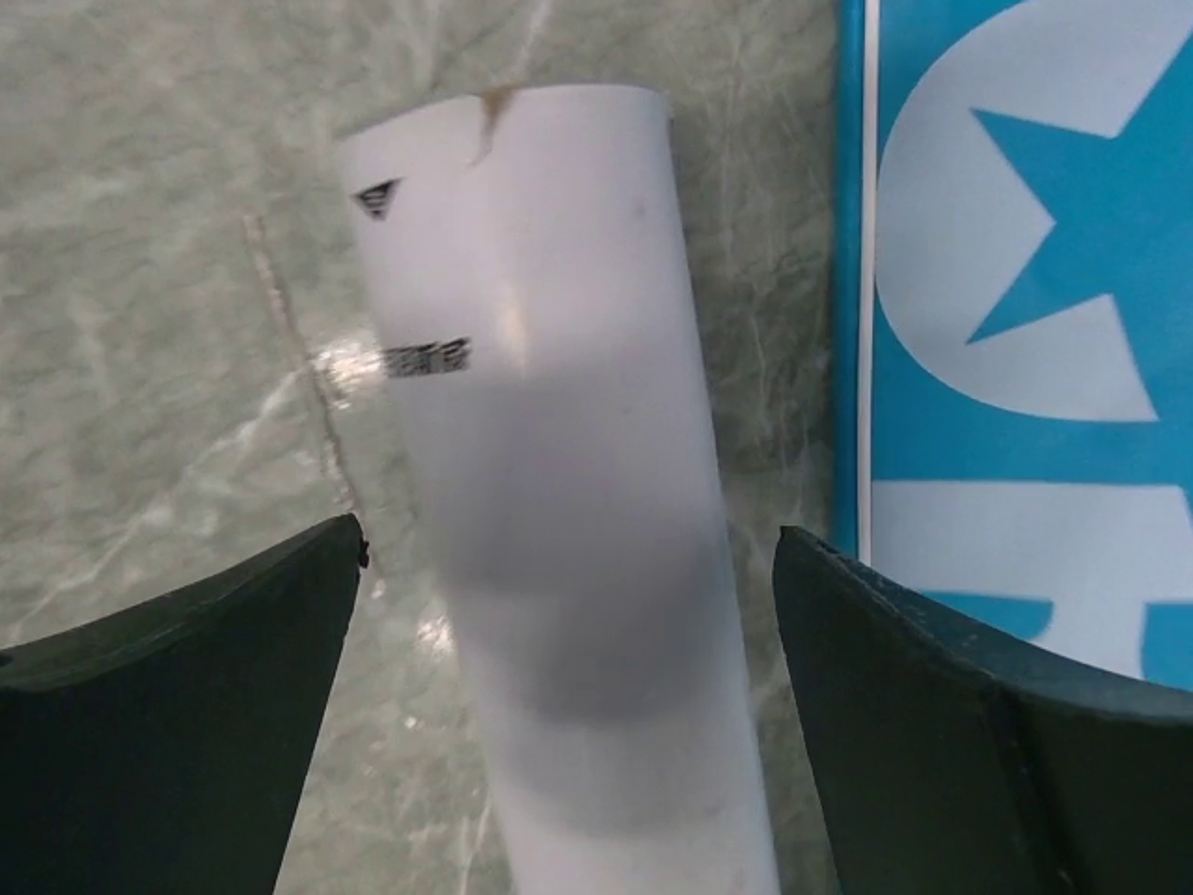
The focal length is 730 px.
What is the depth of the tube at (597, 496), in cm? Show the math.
Real size ≈ 6.0 cm
Edge pixels: (422, 522), (718, 479)
Size in pixels = √((718 - 422)² + (522 - 479)²) = 299 px
Depth = focal length · real size / size in pixels = 730 · 6.0 / 299 = 14.6 cm
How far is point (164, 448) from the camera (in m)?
0.196
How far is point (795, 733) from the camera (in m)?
0.214
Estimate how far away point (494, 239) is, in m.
0.120
